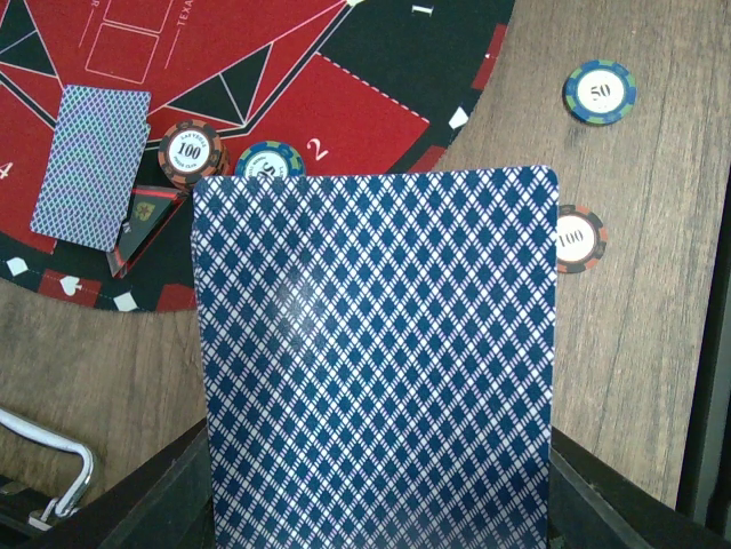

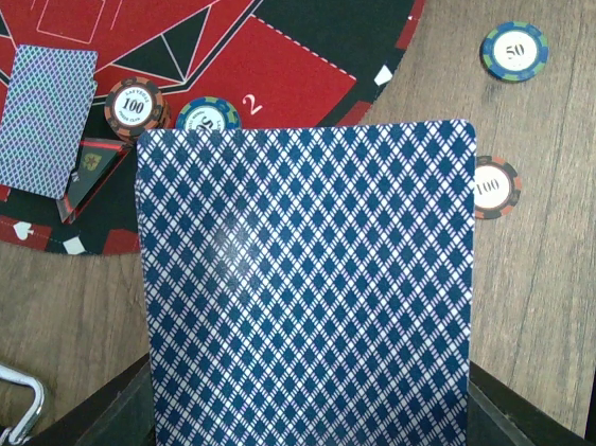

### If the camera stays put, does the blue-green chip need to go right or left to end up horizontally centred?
left

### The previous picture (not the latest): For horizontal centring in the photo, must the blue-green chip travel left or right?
left

